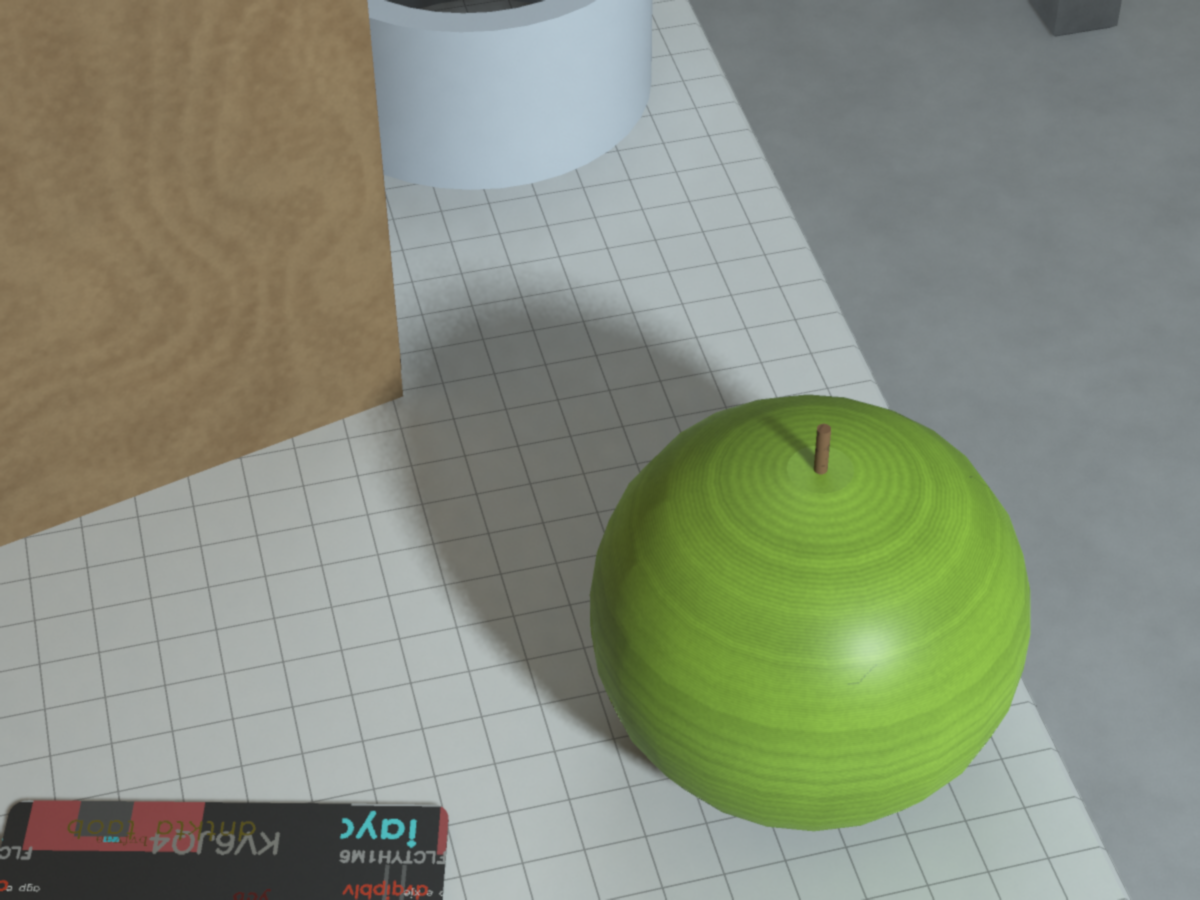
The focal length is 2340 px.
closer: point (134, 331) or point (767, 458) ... point (767, 458)
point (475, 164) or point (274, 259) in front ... point (274, 259)
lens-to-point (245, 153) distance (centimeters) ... 47
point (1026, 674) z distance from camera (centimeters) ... 138
